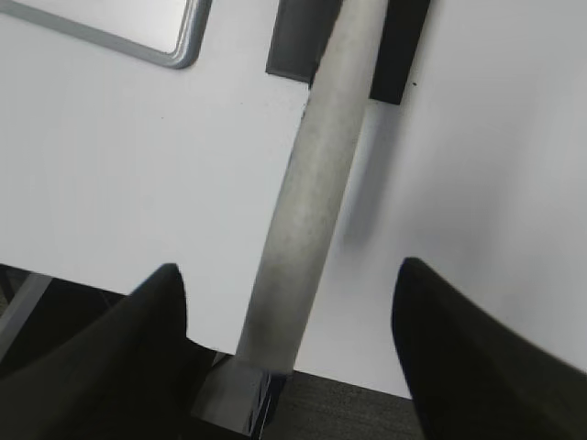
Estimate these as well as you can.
Aligning the claw with the board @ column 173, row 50 in the gripper frame takes 0.062 m left and 0.046 m up.
Aligning the claw with the stand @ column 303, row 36 in the gripper frame takes 0.010 m right and 0.054 m up.
Aligning the claw with the handle in the gripper frame takes 0.005 m right and 0.025 m up.
Along the tool axis, the handle sits beyond the tool tip by 0.010 m.
Only counting the approach direction, the stand is forward of the fingertip plane by 0.164 m.
Along the tool axis, the board sits beyond the tool tip by 0.167 m.
